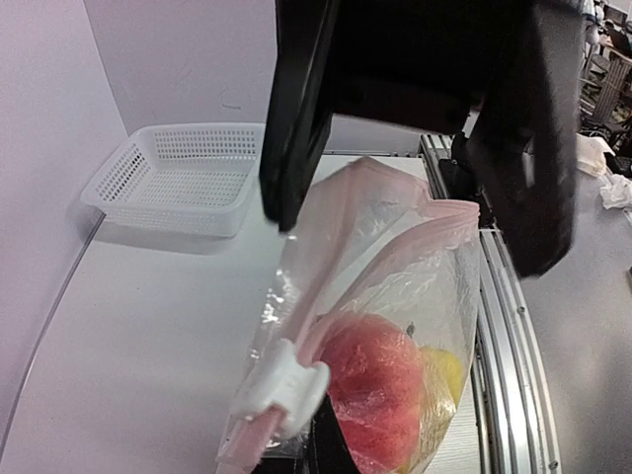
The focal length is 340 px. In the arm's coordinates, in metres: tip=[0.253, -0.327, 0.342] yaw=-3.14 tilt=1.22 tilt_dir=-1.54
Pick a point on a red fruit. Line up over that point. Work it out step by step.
Red fruit: pixel (373, 389)
Spot straight below the gripper: (328, 472)
Gap right in the picture: about 0.024 m
Gap up in the picture: about 0.010 m
Picture right, in the arm's axes = (cos(yaw), sin(yaw)) = (cos(-3.14), sin(-3.14)) = (-1.000, -0.002)
Picture up, in the arm's axes = (-sin(yaw), cos(yaw)) = (0.002, -1.000)
Move = gap right * picture right + gap up * picture up = 0.024 * (-1.000, -0.002) + 0.010 * (0.002, -1.000) = (-0.024, -0.010) m
Goal = tip + move = (0.253, -0.327) + (-0.024, -0.010) = (0.229, -0.337) m
Length of the move = sqrt((-0.024)^2 + (-0.010)^2) = 0.026 m
Lined up to begin with (within 0.02 m)? 0.026 >= 0.02, so no
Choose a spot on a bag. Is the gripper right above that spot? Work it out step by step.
Bag: pixel (402, 359)
Spot straight below the gripper: (328, 472)
Gap right in the picture: about 0.037 m
Gap up in the picture: about 0.022 m
Picture right, in the arm's axes = (cos(yaw), sin(yaw)) = (cos(-3.14), sin(-3.14)) = (-1.000, -0.002)
Picture up, in the arm's axes = (-sin(yaw), cos(yaw)) = (0.002, -1.000)
Move = gap right * picture right + gap up * picture up = 0.037 * (-1.000, -0.002) + 0.022 * (0.002, -1.000) = (-0.037, -0.022) m
Goal = tip + move = (0.253, -0.327) + (-0.037, -0.022) = (0.216, -0.349) m
Length of the move = sqrt((-0.037)^2 + (-0.022)^2) = 0.043 m
Lined up (within 0.02 m)? 0.043 >= 0.02, so no
